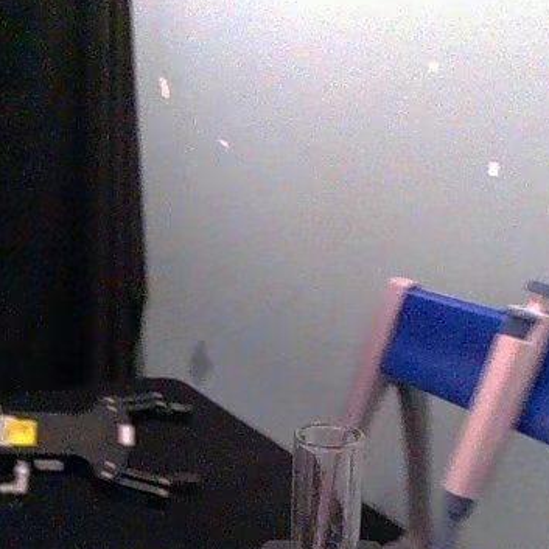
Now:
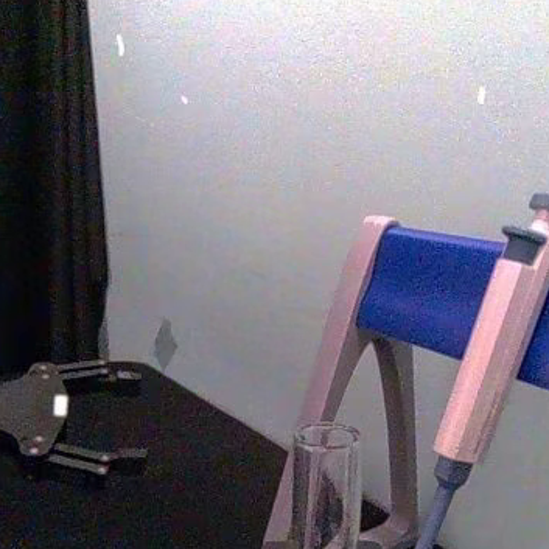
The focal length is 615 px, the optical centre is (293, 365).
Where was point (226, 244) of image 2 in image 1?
[260, 279]
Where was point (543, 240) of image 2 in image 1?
[535, 320]
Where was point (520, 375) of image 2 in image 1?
[518, 427]
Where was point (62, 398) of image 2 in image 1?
[128, 429]
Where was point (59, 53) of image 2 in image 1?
[107, 95]
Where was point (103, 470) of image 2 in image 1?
[164, 492]
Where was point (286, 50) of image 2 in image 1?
[320, 110]
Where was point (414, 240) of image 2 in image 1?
[431, 302]
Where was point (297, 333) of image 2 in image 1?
[326, 364]
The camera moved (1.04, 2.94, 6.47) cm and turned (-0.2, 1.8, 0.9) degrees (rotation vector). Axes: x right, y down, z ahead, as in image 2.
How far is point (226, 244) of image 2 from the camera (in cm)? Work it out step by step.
Same point in image 1: (260, 279)
Lens distortion: small
Corrected for the turn = (260, 279) rotated by (0.2, -1.8, -0.9) degrees = (239, 277)
Parallax in y = 277 − 244 = 33 px
Pixels from centre = 277 − 365 = -88 px
Depth = (focal length × move down − pixels from centre × move ahead) / parallax = (615 × 2.94 − (-88) × 6.47) / 33 = (1808.1 − (-569.36)) / 33 = 2377.46 / 33 = 72.0 cm
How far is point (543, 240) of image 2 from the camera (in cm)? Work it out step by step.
Same point in image 1: (535, 320)
Lens distortion: small
Corrected for the turn = (535, 320) rotated by (0.2, -1.8, -0.9) degrees = (512, 315)
Parallax in y = 315 − 240 = 75 px
Pixels from centre = 315 − 365 = -50 px
Depth = (focal length × move down − pixels from centre × move ahead) / parallax = (615 × 2.94 − (-50) × 6.47) / 75 = (1808.1 − (-323.5)) / 75 = 2131.6 / 75 = 28.4 cm
